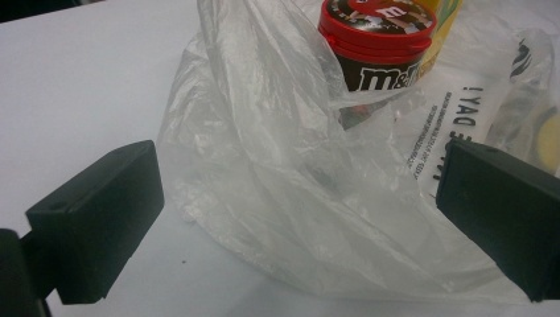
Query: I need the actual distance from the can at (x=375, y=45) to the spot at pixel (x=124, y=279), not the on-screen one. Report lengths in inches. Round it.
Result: I'd say 7 inches.
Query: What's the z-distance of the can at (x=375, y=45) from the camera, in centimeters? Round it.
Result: 15 centimeters.
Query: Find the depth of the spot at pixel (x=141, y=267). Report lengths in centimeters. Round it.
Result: Maybe 14 centimeters.
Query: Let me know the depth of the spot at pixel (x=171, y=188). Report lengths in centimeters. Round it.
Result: 16 centimeters, roughly.
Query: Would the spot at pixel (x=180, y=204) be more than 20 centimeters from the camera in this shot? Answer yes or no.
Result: no
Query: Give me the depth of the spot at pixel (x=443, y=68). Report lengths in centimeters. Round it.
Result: 26 centimeters or so.
